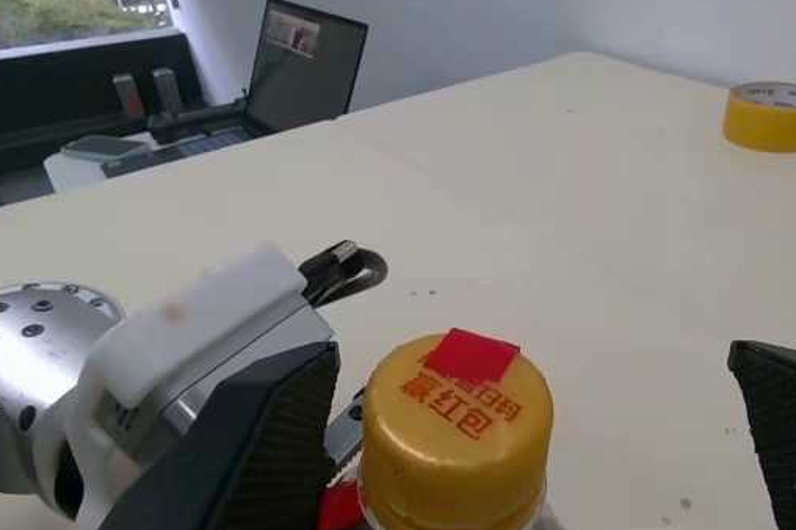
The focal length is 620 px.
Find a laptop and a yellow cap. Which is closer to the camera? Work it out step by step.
Laptop: at (311, 50), depth ~ 87.9 cm
Yellow cap: at (456, 450), depth ~ 8.3 cm
Comparison: 8.3 < 87.9
Closer: yellow cap
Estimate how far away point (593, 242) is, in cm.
43.5
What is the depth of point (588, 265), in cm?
41.1
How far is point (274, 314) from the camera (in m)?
0.136
